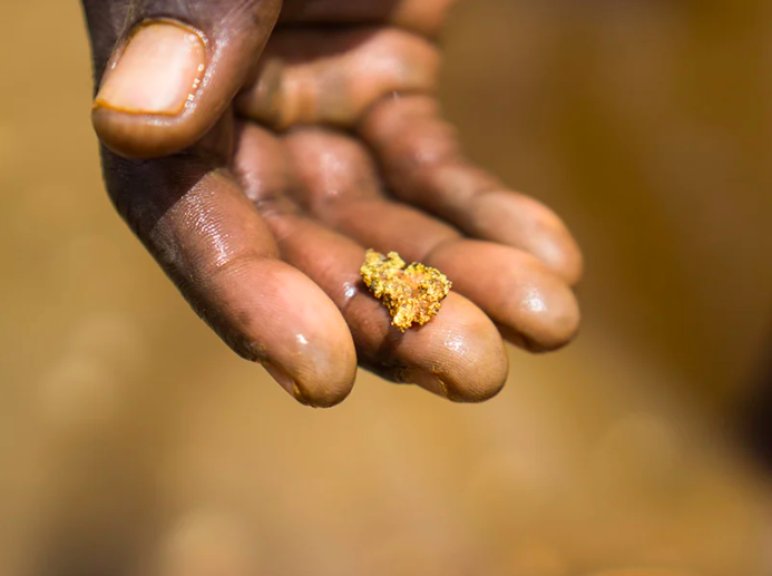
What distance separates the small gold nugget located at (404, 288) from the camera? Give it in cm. 12.5
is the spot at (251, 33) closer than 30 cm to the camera yes
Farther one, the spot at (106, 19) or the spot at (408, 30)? spot at (408, 30)
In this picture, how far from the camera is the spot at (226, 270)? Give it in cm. 12.1
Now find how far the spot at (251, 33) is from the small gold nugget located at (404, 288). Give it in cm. 3.9
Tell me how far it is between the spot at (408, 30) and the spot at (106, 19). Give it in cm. 6.7
